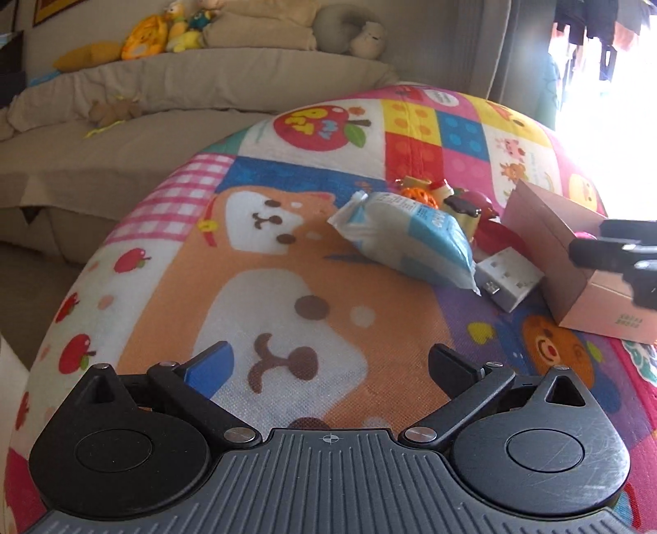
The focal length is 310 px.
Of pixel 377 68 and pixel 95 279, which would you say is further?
pixel 377 68

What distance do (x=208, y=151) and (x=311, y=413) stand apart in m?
0.361

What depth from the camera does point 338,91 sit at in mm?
1015

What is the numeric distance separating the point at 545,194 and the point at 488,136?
20.7 centimetres

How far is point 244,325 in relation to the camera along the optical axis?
174mm

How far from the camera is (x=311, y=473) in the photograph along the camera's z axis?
0.163 ft

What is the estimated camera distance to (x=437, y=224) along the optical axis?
8.63 inches

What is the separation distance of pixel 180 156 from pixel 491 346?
2.397ft

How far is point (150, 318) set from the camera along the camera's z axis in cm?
16.2

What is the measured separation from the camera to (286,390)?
14.5 centimetres

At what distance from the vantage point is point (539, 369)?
17.6cm

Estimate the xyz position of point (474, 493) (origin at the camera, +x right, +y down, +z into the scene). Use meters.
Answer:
(0.027, 0.041, 0.041)

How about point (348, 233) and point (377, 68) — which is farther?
point (377, 68)

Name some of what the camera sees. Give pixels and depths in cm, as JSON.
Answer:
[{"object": "cartoon-print mat", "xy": [288, 267], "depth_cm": 22.5}]

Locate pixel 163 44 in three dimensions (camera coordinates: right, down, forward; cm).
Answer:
(-76.5, -104.2, 96.8)

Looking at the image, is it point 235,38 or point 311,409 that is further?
point 235,38

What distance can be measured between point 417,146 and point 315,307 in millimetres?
352

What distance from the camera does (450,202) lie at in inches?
10.68
